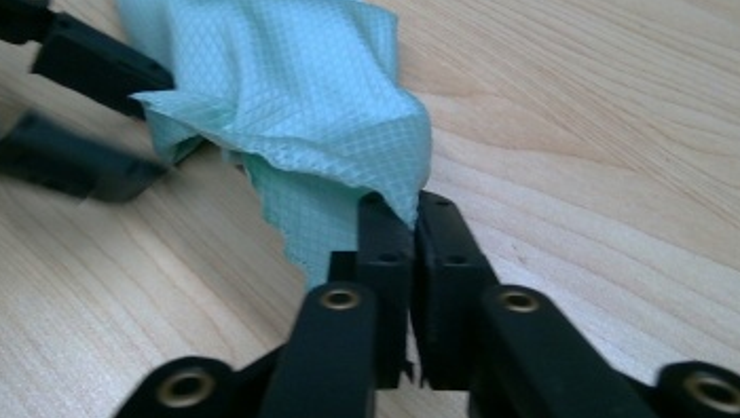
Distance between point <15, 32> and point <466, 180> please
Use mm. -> 147 mm
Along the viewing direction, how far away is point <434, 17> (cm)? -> 19.5 cm
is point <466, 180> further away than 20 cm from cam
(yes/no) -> no
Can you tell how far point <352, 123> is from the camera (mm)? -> 109 mm
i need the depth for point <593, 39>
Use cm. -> 19.1 cm
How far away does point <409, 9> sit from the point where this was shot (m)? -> 0.197 m
